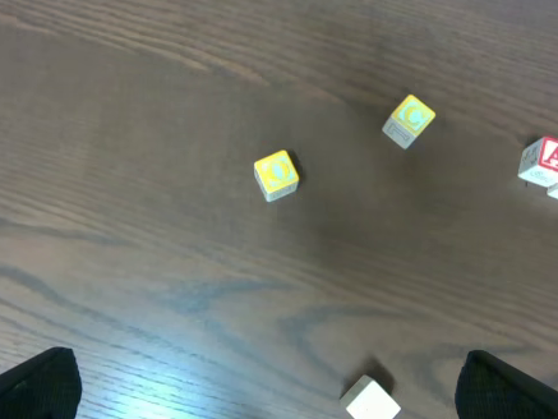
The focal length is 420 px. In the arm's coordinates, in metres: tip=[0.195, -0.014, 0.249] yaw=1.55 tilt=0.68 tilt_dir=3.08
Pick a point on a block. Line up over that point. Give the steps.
Block: pixel (368, 403)
Going straight down, the gripper lands at: (255, 335)
Error right in the image ≈ 0.086 m
Error up in the image ≈ -0.048 m
Image right, in the arm's axes = (cos(yaw), sin(yaw)) = (cos(1.55), sin(1.55)) = (0.021, 1.000)
Image up, in the arm's axes = (-sin(yaw), cos(yaw)) = (-1.000, 0.021)
Move = error right * image right + error up * image up = 0.086 * (0.021, 1.000) + (-0.048) * (-1.000, 0.021) = (0.050, 0.085) m
New position = tip + move = (0.195, -0.014) + (0.050, 0.085) = (0.245, 0.071) m
Length of the move = sqrt(0.050^2 + 0.085^2) = 0.099 m
Lined up to begin with (within 0.02 m)? 0.099 >= 0.02, so no
